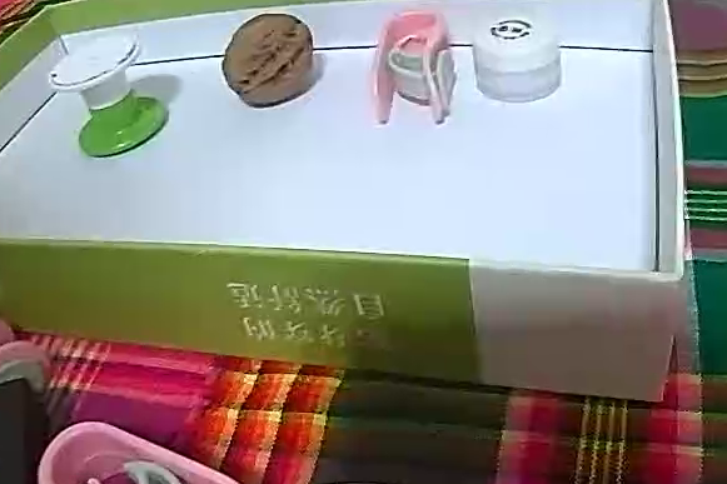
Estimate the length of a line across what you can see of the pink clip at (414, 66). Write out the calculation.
True size ≈ 2.5 cm
Endpoints: (373, 66), (453, 66)
Apparent size = 453 - 373 = 80 px
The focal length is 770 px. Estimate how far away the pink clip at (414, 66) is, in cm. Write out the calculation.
Depth = focal length · true size / apparent size = 770 · 2.5 / 80 = 24.1 cm
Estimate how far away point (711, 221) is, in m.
0.18
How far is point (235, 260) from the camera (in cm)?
14.7
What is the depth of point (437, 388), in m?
0.16
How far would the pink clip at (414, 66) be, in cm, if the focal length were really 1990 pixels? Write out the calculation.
Depth = focal length · true size / apparent size = 1990 · 2.5 / 80 = 62.2 cm
